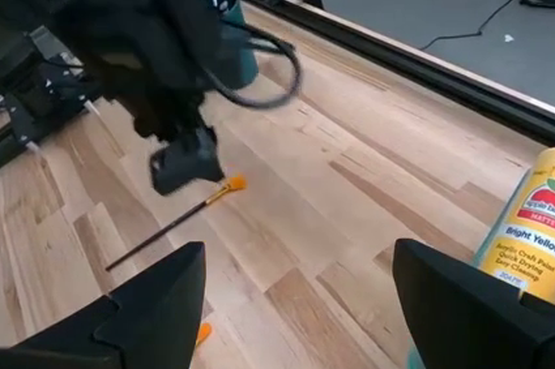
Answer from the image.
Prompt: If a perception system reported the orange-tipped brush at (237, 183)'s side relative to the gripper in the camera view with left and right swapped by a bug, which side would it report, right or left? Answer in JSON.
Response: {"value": "right"}

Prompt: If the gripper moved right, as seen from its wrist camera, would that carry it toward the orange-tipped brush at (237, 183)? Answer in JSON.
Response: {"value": "no"}

